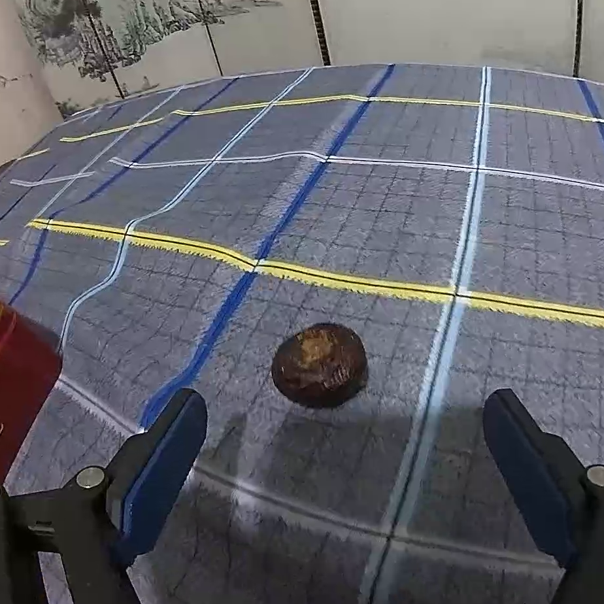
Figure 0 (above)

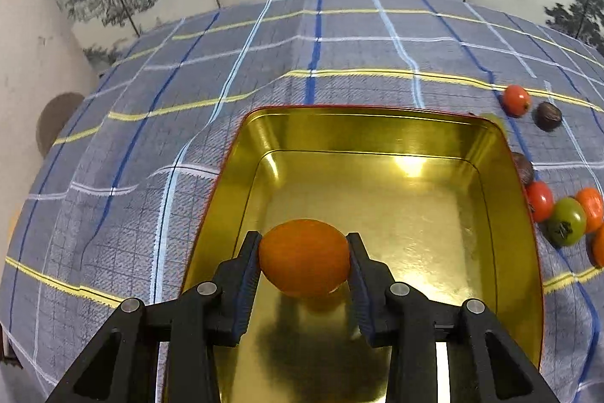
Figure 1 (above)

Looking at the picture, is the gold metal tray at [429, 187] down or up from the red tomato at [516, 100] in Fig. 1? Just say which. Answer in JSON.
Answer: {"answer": "down"}
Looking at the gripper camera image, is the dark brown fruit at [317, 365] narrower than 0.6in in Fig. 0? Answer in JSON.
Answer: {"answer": false}
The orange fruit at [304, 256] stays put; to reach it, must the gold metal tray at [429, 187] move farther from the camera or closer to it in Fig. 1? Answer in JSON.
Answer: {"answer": "closer"}
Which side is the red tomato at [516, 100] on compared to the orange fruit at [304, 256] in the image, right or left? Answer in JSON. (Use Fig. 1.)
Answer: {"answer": "right"}
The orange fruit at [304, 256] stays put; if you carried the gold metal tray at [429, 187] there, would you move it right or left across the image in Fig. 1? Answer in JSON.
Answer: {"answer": "left"}
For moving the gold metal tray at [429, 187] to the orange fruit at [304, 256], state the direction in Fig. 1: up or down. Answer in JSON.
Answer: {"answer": "down"}
